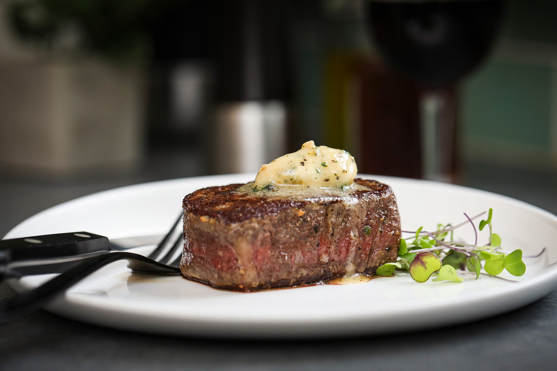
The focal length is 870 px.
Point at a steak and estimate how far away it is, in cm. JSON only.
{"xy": [287, 235], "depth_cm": 33.7}
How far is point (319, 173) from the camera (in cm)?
35.5
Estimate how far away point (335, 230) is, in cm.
34.6
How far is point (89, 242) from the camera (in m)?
0.327
